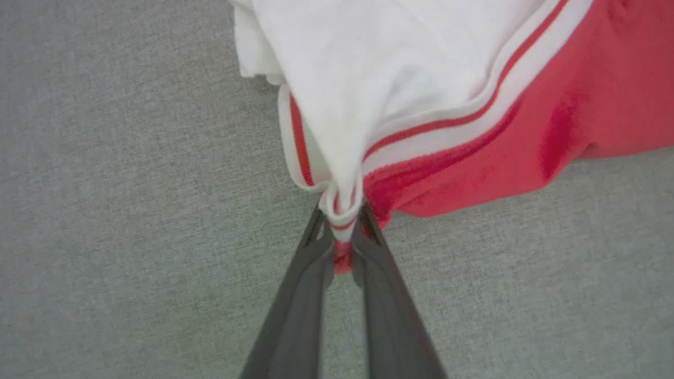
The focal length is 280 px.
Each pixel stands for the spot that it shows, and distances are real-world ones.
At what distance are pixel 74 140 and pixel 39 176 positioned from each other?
0.097 ft

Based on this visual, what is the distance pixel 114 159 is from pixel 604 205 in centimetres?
23.9

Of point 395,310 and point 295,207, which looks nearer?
point 395,310

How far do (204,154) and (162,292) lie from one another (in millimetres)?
72

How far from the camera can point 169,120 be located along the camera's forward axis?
0.135m

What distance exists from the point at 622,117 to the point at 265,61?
0.154m

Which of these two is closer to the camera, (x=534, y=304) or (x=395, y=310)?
(x=395, y=310)

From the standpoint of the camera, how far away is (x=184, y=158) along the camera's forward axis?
13.4cm

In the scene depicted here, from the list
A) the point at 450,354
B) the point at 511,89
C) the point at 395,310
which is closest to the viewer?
the point at 395,310

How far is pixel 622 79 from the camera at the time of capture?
113 mm

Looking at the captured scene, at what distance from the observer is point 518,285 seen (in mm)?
128

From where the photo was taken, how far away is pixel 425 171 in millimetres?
113

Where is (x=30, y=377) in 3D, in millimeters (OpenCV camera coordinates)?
(-171, 106, 139)

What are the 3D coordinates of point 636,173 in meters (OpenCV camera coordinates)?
(0.139, -0.007, 0.124)

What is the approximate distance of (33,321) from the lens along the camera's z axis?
13.9 cm

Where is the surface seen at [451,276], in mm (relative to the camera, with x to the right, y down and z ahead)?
(53, 41, 130)

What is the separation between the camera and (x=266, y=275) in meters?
0.133

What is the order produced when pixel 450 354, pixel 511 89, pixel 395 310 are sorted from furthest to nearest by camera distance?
pixel 450 354
pixel 511 89
pixel 395 310

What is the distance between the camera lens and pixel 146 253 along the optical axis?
0.444 ft

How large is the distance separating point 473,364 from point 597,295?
0.220 feet

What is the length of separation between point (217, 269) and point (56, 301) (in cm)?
9.4

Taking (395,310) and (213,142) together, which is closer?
(395,310)

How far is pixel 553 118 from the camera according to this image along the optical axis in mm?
116
